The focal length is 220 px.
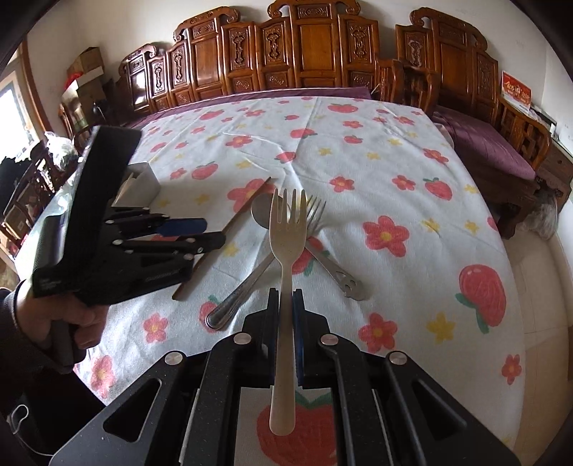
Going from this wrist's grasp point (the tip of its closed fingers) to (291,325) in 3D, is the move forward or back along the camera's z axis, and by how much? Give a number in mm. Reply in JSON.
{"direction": "back", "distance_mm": 19}

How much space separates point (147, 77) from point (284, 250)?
1956 millimetres

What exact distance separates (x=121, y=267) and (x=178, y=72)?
169.5cm

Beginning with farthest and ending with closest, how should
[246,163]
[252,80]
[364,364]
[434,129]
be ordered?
[252,80]
[434,129]
[246,163]
[364,364]

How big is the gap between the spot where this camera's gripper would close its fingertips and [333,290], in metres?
0.082

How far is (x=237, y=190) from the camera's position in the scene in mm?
305

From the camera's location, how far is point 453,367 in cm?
13.1

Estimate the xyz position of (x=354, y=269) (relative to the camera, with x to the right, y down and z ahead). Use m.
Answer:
(0.068, 0.027, 0.209)

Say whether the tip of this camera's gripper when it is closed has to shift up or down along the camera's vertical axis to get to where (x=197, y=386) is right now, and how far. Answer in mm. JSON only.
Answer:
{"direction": "down", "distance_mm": 18}

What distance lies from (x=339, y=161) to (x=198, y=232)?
0.770 feet

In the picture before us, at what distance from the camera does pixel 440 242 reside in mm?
212

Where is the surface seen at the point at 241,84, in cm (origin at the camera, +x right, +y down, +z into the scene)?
(-27.4, -97.6, 109.6)

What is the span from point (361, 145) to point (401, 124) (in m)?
0.181

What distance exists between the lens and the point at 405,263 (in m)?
0.204

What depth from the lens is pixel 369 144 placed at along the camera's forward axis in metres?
0.350

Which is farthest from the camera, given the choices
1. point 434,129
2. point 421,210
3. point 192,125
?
point 192,125

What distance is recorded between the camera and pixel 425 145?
345mm

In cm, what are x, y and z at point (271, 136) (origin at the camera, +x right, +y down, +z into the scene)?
(-2.6, -20.8, 40.2)

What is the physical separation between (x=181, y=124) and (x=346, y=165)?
55.6cm

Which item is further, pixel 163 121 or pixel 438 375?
pixel 163 121

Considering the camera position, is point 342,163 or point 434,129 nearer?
point 342,163

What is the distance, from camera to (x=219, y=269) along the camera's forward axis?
227 mm

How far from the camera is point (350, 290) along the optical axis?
195 millimetres

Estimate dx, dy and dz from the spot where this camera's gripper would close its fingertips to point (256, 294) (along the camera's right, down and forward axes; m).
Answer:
(-0.028, 0.013, 0.075)

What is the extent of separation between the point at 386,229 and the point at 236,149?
0.305 metres

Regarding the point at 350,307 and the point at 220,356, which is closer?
the point at 220,356

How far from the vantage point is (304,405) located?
0.454 ft
